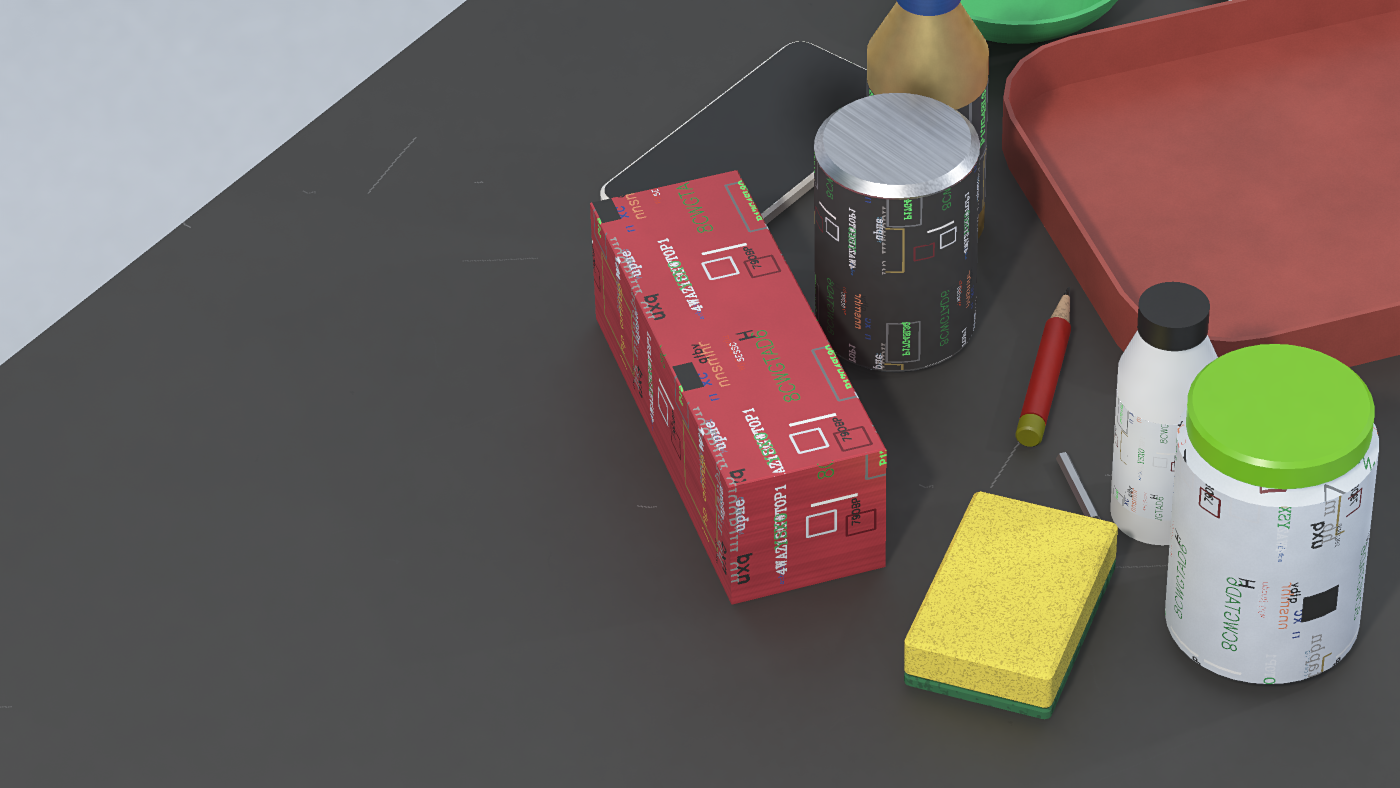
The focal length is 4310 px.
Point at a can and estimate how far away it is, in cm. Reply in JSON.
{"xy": [896, 231], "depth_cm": 190.4}
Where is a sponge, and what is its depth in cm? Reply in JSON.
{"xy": [1011, 605], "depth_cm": 181.3}
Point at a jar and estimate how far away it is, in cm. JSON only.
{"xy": [1271, 514], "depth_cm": 174.0}
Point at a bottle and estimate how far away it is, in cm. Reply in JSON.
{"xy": [1155, 405], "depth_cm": 182.4}
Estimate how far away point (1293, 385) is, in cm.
176.1
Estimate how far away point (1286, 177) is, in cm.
205.9
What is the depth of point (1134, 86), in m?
2.114
